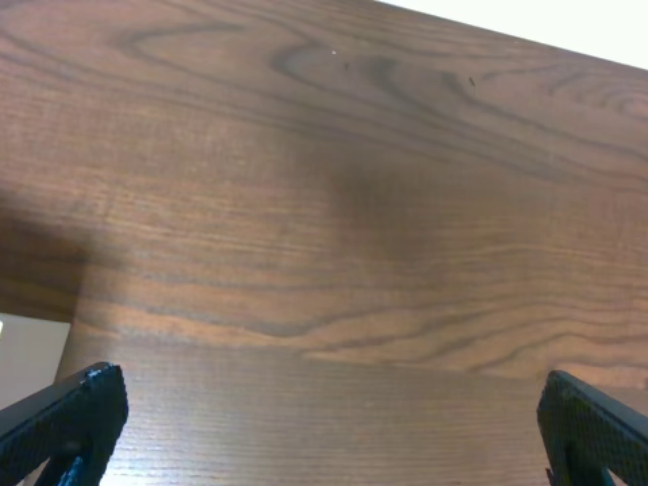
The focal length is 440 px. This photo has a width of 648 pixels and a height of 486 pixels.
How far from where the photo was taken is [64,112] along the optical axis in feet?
1.168

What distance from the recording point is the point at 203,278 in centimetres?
35.1

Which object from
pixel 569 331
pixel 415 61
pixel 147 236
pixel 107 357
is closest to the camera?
pixel 107 357

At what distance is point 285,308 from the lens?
0.358 m

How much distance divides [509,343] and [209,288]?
0.265m

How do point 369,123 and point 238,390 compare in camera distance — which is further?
point 369,123

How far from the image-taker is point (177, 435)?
0.323 m

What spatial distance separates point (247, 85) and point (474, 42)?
24.4 centimetres

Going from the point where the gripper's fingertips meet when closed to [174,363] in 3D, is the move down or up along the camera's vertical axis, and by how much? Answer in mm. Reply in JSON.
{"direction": "down", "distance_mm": 57}

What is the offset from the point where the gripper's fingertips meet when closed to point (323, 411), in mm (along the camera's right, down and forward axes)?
(-1, 98, 251)

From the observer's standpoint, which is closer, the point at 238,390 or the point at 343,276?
the point at 238,390

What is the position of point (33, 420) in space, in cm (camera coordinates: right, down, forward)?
(-4.6, 2.8, 6.8)

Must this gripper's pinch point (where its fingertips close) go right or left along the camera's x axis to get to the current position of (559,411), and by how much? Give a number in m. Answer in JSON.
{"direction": "right", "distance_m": 0.047}

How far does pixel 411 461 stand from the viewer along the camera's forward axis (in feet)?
1.151

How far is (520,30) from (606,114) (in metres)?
0.131

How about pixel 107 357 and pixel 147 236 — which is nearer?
pixel 107 357

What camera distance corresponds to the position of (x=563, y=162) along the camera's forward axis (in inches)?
17.49

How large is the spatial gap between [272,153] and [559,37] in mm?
341

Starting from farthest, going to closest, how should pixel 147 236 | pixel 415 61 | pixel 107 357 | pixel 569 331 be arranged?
pixel 415 61 → pixel 569 331 → pixel 147 236 → pixel 107 357

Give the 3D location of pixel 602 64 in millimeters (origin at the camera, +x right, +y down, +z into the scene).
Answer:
(313, -201, 484)

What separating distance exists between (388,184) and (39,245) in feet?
0.946

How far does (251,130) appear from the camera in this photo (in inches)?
15.17

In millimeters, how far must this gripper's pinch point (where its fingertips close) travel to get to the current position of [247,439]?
269

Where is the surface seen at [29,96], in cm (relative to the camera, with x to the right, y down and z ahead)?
(-24.0, -11.9, 35.4)

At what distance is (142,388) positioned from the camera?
32.5cm

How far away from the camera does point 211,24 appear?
1.307ft

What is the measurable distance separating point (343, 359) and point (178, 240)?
164 millimetres
